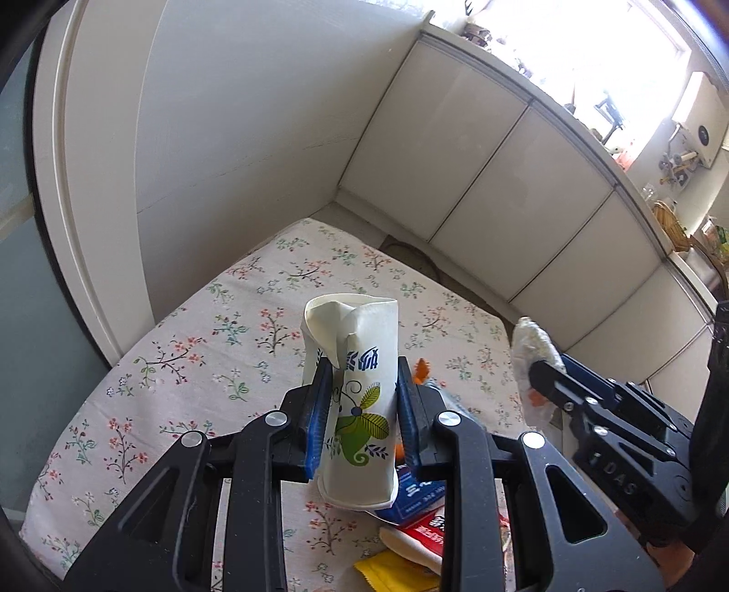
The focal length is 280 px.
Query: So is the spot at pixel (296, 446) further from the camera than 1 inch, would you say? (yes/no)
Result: yes
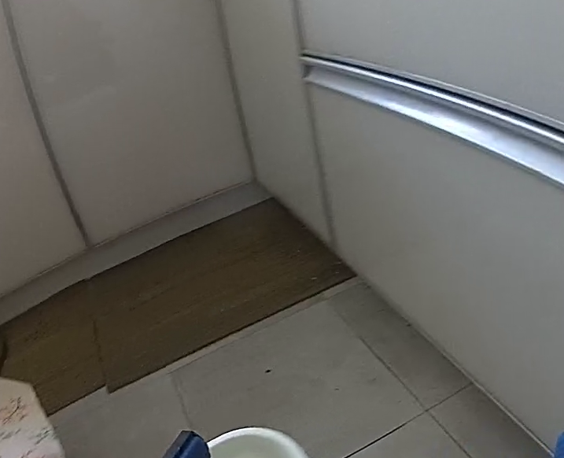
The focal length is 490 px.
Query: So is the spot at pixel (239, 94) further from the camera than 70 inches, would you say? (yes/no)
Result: no
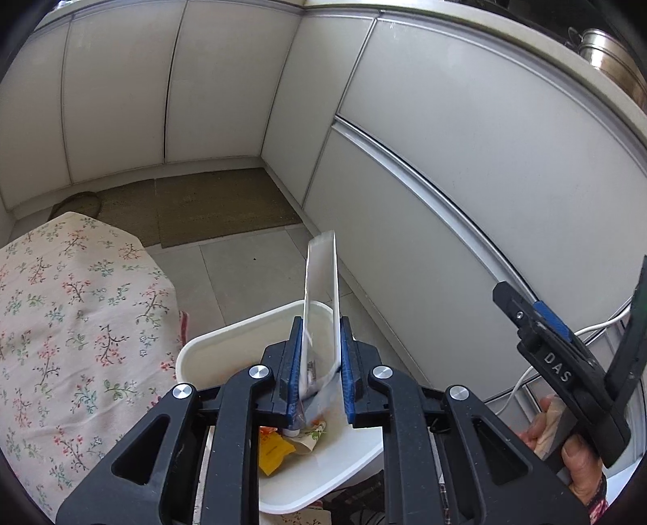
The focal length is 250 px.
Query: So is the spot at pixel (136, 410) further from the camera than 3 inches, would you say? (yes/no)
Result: yes
